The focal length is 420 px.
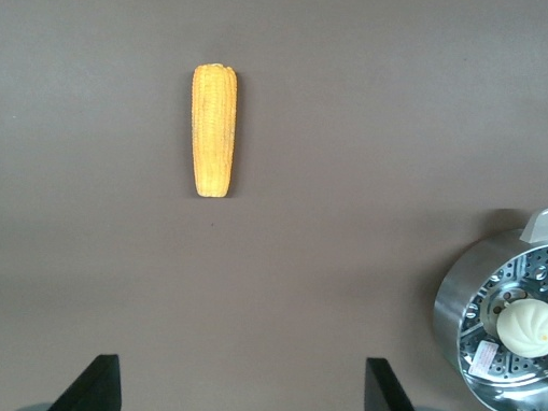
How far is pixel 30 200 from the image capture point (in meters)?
0.53

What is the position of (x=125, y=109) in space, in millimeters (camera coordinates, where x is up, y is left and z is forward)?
(119, 184, 517)

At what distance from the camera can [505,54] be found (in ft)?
1.71

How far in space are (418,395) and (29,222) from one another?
1.947ft

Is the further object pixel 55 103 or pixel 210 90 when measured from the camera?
pixel 55 103

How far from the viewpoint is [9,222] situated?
53.6 centimetres

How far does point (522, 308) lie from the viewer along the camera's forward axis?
55.3 cm

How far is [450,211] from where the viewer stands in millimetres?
555

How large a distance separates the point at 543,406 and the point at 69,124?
726 mm

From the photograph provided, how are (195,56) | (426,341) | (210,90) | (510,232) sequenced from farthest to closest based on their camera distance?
(426,341)
(510,232)
(195,56)
(210,90)

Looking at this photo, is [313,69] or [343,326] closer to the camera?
[313,69]

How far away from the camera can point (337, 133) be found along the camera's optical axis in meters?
0.53

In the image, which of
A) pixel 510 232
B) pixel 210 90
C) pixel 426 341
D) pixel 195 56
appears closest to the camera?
pixel 210 90

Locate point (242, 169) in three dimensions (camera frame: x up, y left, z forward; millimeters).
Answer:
(46, 40, 536)

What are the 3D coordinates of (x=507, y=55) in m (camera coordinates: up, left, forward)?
(0.188, -0.293, 0.522)

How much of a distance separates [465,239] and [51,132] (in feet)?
1.83

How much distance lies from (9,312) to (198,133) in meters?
0.36

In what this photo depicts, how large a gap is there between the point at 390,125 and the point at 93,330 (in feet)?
1.59

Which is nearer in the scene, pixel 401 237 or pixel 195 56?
pixel 195 56

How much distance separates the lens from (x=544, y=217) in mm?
492

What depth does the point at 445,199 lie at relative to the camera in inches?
21.74

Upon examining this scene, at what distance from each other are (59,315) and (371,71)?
52.3 centimetres

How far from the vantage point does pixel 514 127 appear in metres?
0.54
